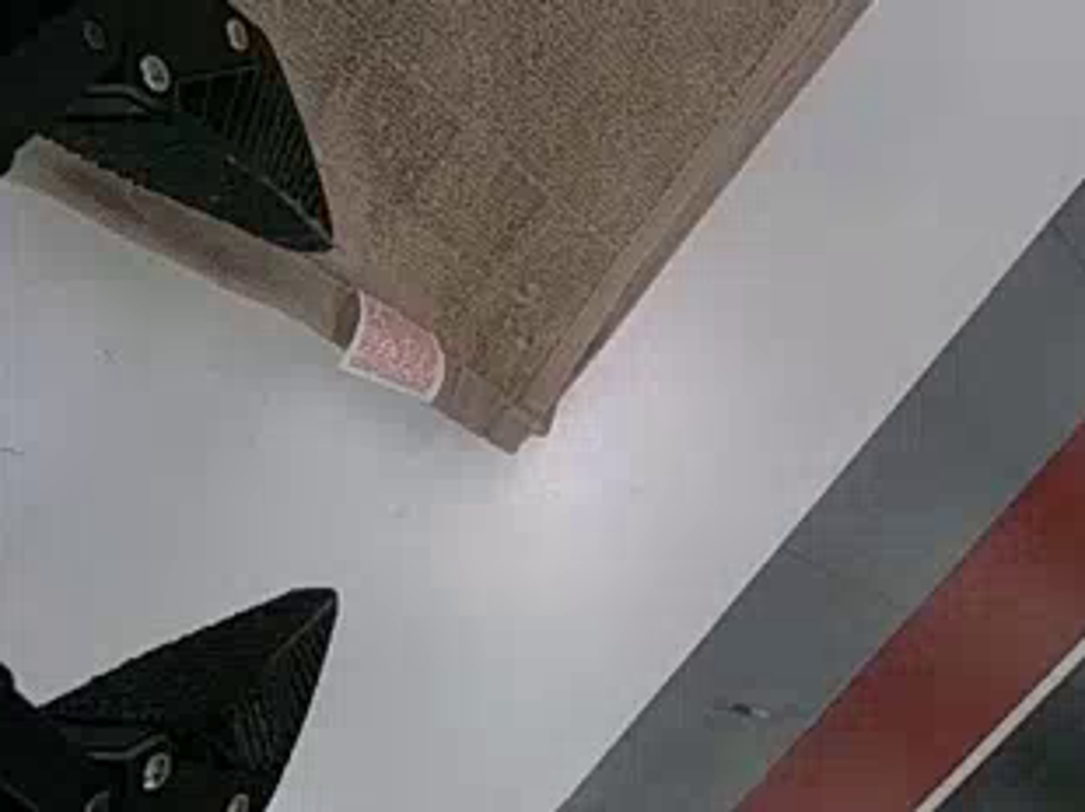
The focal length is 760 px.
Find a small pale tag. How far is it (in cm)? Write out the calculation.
Location: (397, 351)
Edge pixels: (382, 384), (408, 319)
Apparent size = √((408 - 382)² + (384 - 319)²) = 70 px
Real size ≈ 1.9 cm
Depth = focal length · real size / apparent size = 760 · 1.9 / 70 = 20.6 cm
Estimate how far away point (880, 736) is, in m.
2.160
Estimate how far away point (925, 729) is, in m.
2.243
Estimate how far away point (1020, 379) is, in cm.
162.2
